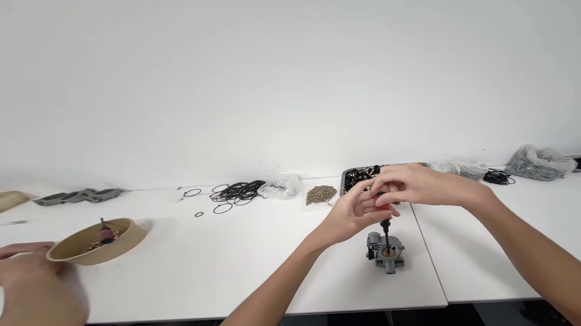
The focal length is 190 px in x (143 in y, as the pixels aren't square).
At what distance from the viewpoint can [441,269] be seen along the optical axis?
280mm

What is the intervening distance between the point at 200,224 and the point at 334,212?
55.5 centimetres

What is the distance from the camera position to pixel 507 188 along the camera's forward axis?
1.325ft

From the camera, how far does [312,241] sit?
257 millimetres

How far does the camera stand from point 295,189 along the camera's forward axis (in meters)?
0.676

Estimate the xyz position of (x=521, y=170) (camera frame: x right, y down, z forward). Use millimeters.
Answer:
(713, 22, 409)

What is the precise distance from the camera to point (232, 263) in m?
0.588

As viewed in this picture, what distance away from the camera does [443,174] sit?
17.9 cm

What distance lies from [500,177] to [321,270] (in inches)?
24.67

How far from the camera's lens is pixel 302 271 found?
263 mm

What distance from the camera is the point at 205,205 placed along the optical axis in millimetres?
772

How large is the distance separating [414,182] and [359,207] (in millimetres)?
113

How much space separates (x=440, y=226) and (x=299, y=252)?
349 millimetres

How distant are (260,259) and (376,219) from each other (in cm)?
45.2

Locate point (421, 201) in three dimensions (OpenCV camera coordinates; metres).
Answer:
(0.150, 0.059, 0.192)

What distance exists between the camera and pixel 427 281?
0.893 ft

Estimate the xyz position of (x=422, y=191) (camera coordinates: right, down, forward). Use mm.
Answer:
(148, 43, 189)

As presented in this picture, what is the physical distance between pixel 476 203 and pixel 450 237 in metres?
0.282
